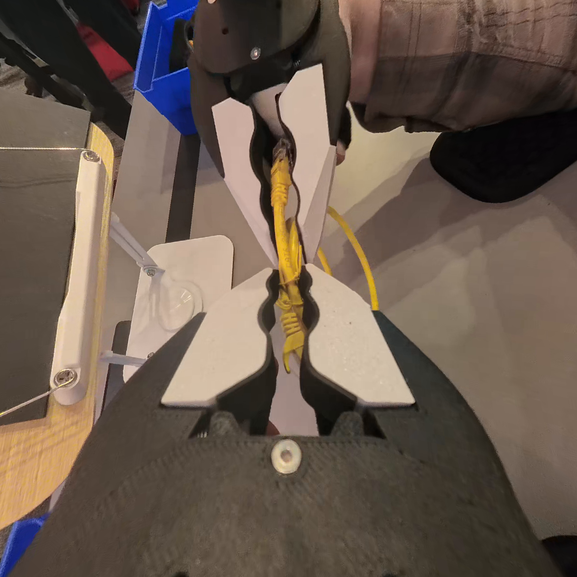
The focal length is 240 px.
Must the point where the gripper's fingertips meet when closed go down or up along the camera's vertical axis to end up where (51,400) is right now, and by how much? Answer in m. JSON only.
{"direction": "down", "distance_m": 0.086}

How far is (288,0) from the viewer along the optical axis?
12.1cm

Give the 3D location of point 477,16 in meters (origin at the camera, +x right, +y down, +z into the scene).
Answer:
(0.145, -0.210, 0.186)

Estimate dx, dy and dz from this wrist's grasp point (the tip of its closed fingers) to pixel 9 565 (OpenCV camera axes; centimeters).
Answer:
(-25.6, 26.3, 7.8)

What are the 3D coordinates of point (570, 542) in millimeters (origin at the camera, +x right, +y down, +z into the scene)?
(225, 203, 194)

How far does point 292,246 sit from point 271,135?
0.08 metres

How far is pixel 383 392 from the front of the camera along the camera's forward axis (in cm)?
6.5

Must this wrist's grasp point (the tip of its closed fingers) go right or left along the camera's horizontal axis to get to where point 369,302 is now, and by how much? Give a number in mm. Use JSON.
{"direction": "right", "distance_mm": 97}

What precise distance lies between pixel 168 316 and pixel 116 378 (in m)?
0.12

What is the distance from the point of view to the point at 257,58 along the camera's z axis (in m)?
0.13

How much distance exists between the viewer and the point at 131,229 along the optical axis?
1.433 feet

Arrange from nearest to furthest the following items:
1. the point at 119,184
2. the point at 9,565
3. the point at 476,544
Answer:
1. the point at 476,544
2. the point at 9,565
3. the point at 119,184

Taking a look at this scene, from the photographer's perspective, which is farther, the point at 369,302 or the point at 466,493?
the point at 369,302

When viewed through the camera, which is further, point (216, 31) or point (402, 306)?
point (402, 306)

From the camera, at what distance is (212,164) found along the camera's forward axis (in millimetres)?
425

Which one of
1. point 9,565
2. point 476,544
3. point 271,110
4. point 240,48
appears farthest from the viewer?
point 9,565

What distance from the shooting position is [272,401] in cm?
29.1

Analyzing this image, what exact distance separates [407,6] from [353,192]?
0.573 ft

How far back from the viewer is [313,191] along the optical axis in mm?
131

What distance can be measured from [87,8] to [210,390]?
151.6 cm

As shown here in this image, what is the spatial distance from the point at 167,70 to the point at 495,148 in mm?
546

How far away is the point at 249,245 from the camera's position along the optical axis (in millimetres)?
360

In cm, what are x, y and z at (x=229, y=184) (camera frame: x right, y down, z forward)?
(-3.5, -6.3, 14.5)

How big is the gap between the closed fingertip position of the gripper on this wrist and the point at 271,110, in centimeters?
10.3

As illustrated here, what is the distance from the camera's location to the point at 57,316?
17.6 centimetres

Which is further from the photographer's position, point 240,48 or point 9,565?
point 9,565

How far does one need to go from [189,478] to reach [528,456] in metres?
0.31
